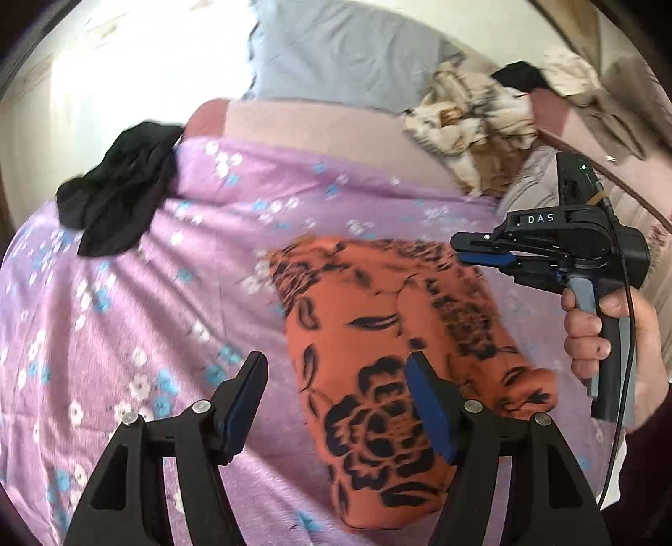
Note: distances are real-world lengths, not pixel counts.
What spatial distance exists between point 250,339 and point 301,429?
100 millimetres

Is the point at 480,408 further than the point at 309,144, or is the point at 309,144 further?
the point at 309,144

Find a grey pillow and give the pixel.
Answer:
[336, 51]

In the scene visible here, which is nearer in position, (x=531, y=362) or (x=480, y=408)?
(x=480, y=408)

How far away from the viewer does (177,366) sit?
193mm

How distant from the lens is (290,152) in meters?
0.435

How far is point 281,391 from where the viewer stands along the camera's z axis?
20.6 centimetres

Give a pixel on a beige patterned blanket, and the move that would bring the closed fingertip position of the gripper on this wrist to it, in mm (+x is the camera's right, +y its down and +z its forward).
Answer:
[470, 126], offset (372, -480, 403)

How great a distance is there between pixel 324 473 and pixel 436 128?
70.5cm

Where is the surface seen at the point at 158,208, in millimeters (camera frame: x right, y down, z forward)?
(-302, -136, 352)

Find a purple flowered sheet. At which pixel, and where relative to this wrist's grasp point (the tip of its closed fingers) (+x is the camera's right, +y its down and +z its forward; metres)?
(168,294), offset (-0.193, -0.028, 0.123)

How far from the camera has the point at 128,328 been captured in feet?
0.679

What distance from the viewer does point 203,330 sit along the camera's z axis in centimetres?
23.2

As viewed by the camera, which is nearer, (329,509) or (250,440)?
(329,509)

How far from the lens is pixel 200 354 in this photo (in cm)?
21.2

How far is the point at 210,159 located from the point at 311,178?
0.206m

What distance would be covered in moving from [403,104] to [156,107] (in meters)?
0.708

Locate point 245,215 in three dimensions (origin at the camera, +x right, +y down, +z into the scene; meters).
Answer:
(-0.147, -0.119, 0.394)

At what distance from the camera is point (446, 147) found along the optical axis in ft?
1.742

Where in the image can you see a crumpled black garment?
(117, 197)

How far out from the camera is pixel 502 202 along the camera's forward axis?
0.640 m
